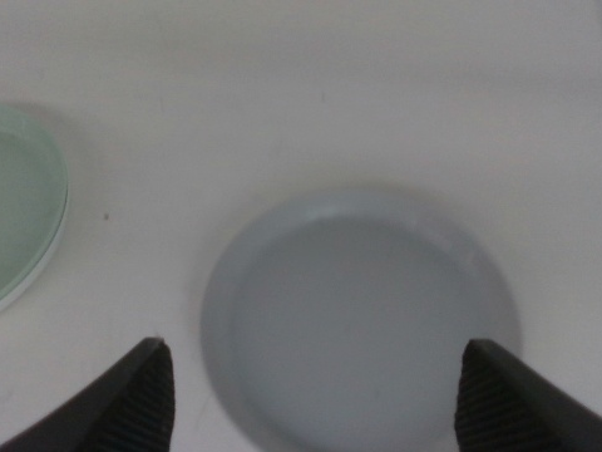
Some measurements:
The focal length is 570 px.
> Would you say the spot at pixel <379, 330> sits under 200 mm away from the camera? True or false?
false
> Where along the depth axis is the spot at pixel <85, 394>, counting from the camera? A rough figure will do.
89 mm
> From this vantage point, how far off is the spot at pixel <68, 227>? A rough figure will do.
374 mm
> Need depth of the spot at pixel <413, 407> from the camera. A rough figure will do.
313 mm
> Given the spot at pixel <181, 427> and the spot at pixel <516, 191>, return the one farther from the camera.
the spot at pixel <516, 191>
> Need depth of the spot at pixel <563, 304> from the camera. A rough figure will do.
347 mm
